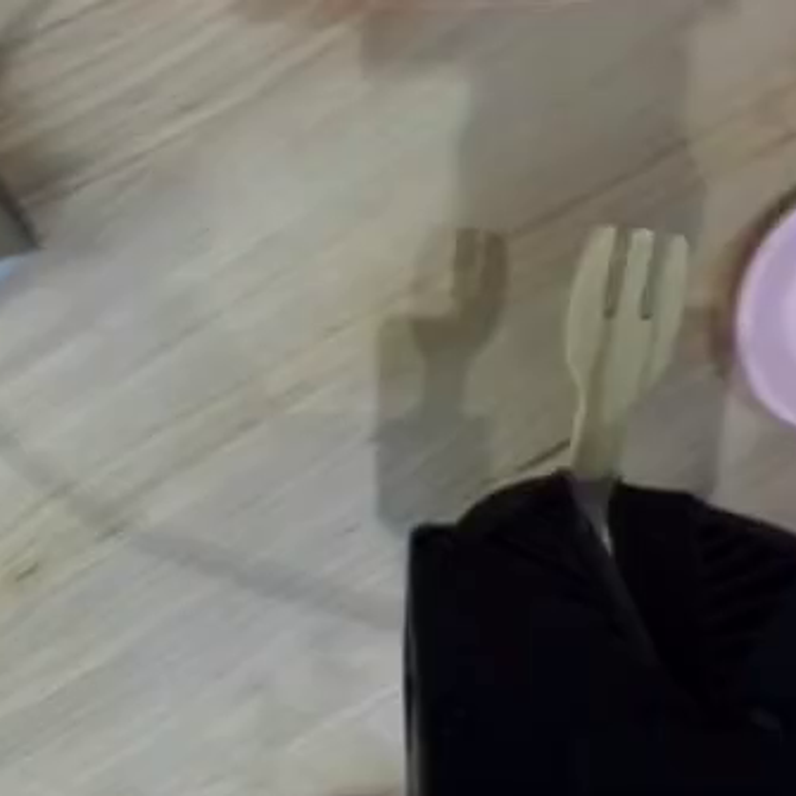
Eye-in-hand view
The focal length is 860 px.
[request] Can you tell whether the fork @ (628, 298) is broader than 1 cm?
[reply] yes
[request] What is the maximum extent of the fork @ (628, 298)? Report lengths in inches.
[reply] approx. 2 in
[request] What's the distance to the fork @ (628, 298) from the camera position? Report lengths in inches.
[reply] approx. 8 in
